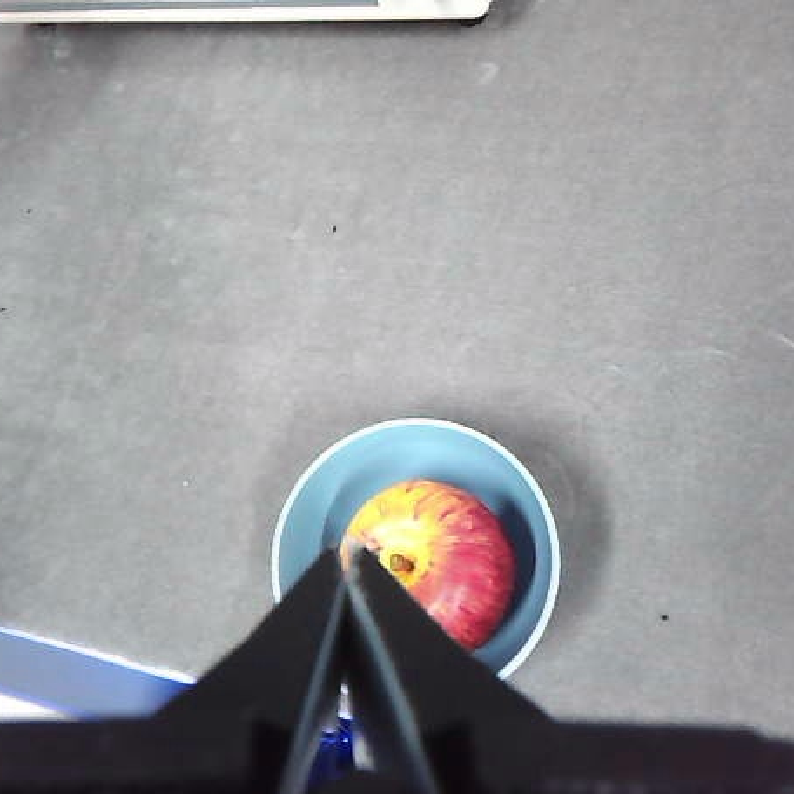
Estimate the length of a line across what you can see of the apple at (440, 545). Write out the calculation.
Physical size ≈ 7.0 cm
Endpoints: (380, 491), (509, 607)
Apparent size = √((509 - 380)² + (607 - 491)²) = 173 px
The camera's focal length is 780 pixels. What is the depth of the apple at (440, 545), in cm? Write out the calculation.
Distance = focal length · physical size / apparent size = 780 · 7.0 / 173 = 31.6 cm
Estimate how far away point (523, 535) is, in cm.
34.6
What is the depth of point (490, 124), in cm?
45.0
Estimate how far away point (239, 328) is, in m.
0.449
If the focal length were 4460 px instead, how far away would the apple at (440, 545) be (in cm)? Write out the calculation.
Distance = focal length · physical size / apparent size = 4460 · 7.0 / 173 = 180.5 cm
